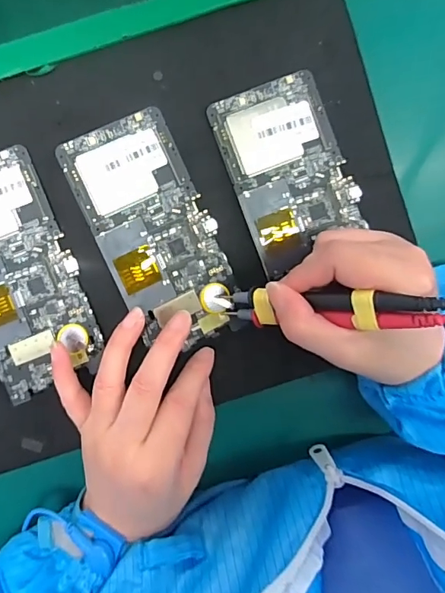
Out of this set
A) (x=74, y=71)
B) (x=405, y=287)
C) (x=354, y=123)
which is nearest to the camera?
(x=405, y=287)

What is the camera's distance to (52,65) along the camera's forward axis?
0.27 metres

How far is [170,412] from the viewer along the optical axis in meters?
0.26

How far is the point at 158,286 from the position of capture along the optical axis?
0.961 ft

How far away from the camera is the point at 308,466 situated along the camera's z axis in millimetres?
312

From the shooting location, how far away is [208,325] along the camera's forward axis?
12.11 inches

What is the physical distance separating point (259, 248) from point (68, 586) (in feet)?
0.79

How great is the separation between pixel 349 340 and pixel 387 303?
30 mm

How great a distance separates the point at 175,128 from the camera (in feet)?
0.94

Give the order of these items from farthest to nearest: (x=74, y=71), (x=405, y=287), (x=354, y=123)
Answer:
(x=354, y=123) → (x=74, y=71) → (x=405, y=287)

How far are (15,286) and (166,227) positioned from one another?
0.348ft

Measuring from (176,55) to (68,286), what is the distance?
0.17 meters

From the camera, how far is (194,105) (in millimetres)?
286

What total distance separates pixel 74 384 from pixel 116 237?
0.304 feet

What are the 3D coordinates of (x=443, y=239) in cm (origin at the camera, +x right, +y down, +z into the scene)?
(16.1, -4.5, 36.3)

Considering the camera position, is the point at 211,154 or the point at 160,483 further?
the point at 211,154

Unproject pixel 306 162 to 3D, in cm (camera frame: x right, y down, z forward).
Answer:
(5.4, -8.9, 30.1)

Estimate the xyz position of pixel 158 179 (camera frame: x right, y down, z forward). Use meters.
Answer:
(-0.042, -0.077, 0.285)

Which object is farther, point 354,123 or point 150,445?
point 354,123

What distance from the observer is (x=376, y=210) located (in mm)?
312

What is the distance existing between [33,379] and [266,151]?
0.704 feet

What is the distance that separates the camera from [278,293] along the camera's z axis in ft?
0.84

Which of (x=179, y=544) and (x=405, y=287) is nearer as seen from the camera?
(x=405, y=287)
